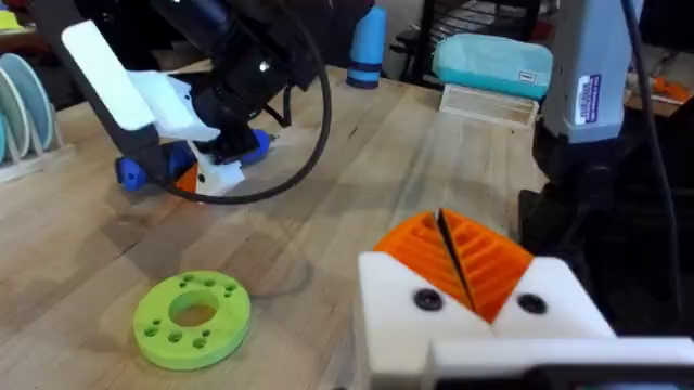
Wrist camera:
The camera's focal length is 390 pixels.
Any idea how far the spot at pixel (432, 224) is from the spot at pixel (78, 309) (mm)? A rough figure will do. Say it as you would aloud.
=> three hundred twenty millimetres
Measure how far the spot at pixel (28, 224) and the spot at pixel (141, 241) are from each other. Report lengths in mm. A rough figure will do. Say it as you would aloud.
=> one hundred seventeen millimetres
Checking: how far is the spot at pixel (78, 309) from my camera right now (mm)? A rough figure will do. Say it as you would aloud.
=> three hundred thirty millimetres
Report the depth value at the spot at pixel (332, 230). Report lengths in mm. A rough figure will do. Say it as you would aloud.
=> four hundred fifty-six millimetres
Please tell me the depth of the spot at pixel (432, 224) as seen from the camera. Report lengths in mm. A rough figure will do. Say it as you would aloud.
=> one hundred fifty-eight millimetres
What's the range from the camera to the spot at pixel (167, 304) (mm)? A rough figure will do. Say it as you would aloud.
=> three hundred twenty-two millimetres
Looking at this photo, what's the depth of the spot at pixel (141, 241) (mm)? A rough figure will do. Say it as you would aloud.
=> four hundred five millimetres
Distance of the spot at pixel (28, 224) from camera < 290 millimetres? (Y/N)
=> N
